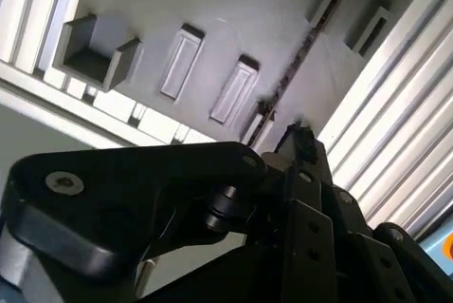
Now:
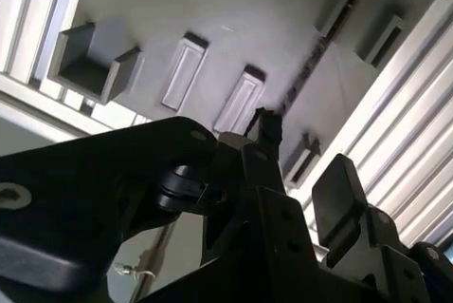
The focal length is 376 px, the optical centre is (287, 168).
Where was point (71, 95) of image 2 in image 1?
[74, 84]
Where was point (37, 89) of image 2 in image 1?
[41, 79]
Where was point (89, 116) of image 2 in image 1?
[91, 104]
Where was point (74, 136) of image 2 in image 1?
[76, 124]
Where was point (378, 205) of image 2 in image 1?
[368, 190]
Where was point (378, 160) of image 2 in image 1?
[370, 143]
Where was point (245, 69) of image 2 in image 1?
[240, 59]
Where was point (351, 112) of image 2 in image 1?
[340, 100]
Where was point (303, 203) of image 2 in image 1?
hidden
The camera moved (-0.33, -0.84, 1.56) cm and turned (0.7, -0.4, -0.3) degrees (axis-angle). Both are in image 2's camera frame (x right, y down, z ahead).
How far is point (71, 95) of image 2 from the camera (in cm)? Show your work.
Same point in image 1: (74, 84)
Lens distortion: small
With the camera's turn undone = (74, 84) rotated by (-0.7, 0.4, 0.3) degrees = (78, 88)
Shift in x = 78 − 71 = 7 px, too small to triangulate
Estimated depth ≈ 28.8 cm
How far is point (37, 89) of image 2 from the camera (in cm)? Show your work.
Same point in image 1: (41, 79)
Lens distortion: small
With the camera's turn undone = (41, 79) rotated by (-0.7, 0.4, 0.3) degrees = (46, 83)
Shift in x = 46 − 37 = 9 px, too small to triangulate
Estimated depth ≈ 28.9 cm
